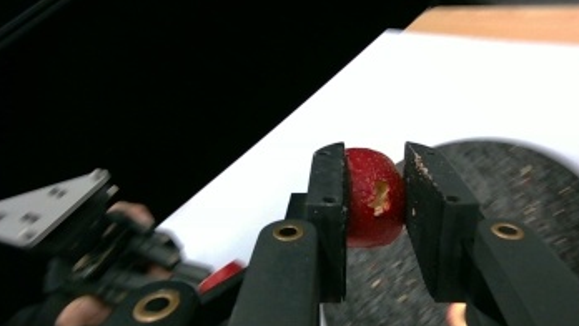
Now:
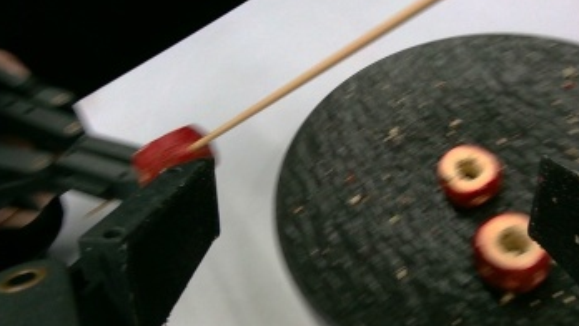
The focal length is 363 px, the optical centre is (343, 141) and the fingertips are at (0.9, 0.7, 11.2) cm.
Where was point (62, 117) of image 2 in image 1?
[167, 251]
